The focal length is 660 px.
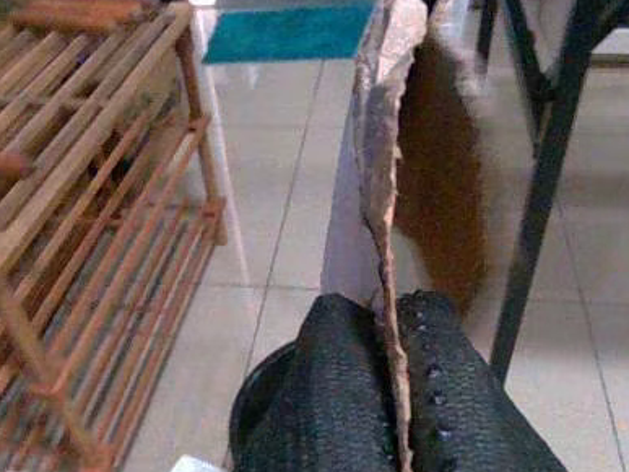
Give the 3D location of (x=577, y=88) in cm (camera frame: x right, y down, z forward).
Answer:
(24.5, -13.6, 61.3)

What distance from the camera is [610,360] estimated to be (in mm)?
1004

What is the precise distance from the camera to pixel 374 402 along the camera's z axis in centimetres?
6.5

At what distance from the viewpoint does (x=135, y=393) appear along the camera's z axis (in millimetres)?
982

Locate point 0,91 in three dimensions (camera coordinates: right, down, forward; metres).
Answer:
(-0.388, -0.177, 0.835)

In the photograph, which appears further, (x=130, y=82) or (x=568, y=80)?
(x=130, y=82)

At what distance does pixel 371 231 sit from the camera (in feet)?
0.260

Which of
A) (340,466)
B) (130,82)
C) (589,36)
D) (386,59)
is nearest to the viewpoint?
(340,466)

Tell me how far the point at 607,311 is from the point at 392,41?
3.653 feet

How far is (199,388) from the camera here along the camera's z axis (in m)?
1.020

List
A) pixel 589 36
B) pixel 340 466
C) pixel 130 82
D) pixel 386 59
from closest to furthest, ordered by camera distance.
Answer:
pixel 340 466 < pixel 386 59 < pixel 589 36 < pixel 130 82

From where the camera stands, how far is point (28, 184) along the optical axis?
2.218 ft

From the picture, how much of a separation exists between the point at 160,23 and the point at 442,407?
98.3 cm

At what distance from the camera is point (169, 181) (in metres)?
1.053

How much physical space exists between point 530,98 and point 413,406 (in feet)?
2.313

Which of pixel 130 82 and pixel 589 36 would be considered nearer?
pixel 589 36

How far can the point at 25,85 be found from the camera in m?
0.884

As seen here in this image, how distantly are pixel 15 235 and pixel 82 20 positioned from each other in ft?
1.412

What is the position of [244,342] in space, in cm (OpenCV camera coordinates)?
(-11.4, 17.6, 108.3)

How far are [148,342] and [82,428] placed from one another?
0.325m

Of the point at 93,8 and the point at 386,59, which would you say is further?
the point at 93,8

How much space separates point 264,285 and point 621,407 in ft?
1.997

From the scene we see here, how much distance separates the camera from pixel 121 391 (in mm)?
960
